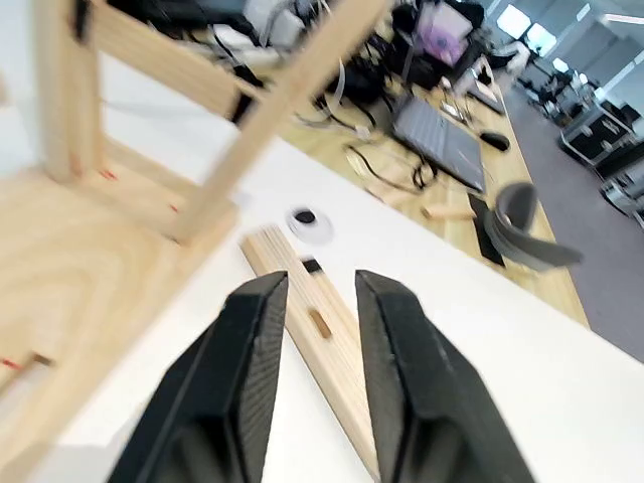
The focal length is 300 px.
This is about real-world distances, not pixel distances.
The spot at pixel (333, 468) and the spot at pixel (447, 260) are 29.6 centimeters apart.
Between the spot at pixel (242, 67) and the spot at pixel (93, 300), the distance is 41.7 centimeters.
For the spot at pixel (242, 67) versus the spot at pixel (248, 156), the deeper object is the spot at pixel (242, 67).
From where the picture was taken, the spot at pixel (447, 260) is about 41.0 centimeters away.
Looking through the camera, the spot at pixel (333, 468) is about 20.3 centimeters away.
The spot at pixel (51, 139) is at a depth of 19.5 centimeters.
